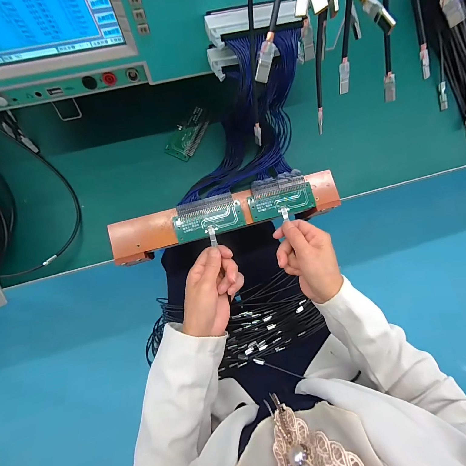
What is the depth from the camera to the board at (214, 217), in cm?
33.7
